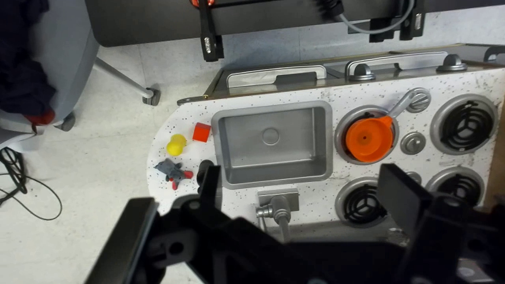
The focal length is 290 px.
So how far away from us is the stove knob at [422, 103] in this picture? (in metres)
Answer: 0.586 metres
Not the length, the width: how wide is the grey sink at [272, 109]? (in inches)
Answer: 7.0 inches
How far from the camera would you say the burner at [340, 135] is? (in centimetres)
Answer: 61.6 centimetres
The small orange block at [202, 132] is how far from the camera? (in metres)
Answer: 0.577 metres
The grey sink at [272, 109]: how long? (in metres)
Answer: 0.253 metres
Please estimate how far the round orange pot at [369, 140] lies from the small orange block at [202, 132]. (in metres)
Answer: 0.340 metres
